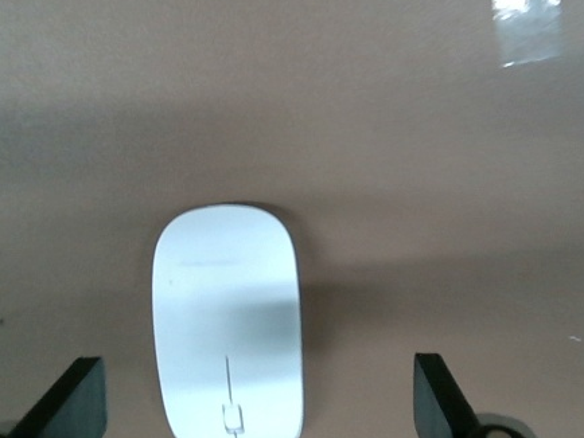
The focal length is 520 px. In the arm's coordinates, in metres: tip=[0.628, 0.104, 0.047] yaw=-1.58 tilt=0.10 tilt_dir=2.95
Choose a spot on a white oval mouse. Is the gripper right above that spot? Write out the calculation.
White oval mouse: at (226, 284)
Where the gripper would land: (271, 296)
Gap right in the image ≈ -0.019 m
Gap up in the image ≈ 0.005 m
Image right, in the arm's axes = (cos(yaw), sin(yaw)) = (cos(-1.58), sin(-1.58)) = (-0.009, -1.000)
Image up, in the arm's axes = (-sin(yaw), cos(yaw)) = (1.000, -0.009)
Move = gap right * image right + gap up * image up = -0.019 * (-0.009, -1.000) + 0.005 * (1.000, -0.009) = (0.005, 0.019) m
Goal = tip + move = (0.628, 0.104) + (0.005, 0.019) = (0.633, 0.123) m
Distance to move = sqrt(0.005^2 + 0.019^2) = 0.01965 m
Lined up (within 0.02 m)? 0.01965 < 0.02, so yes
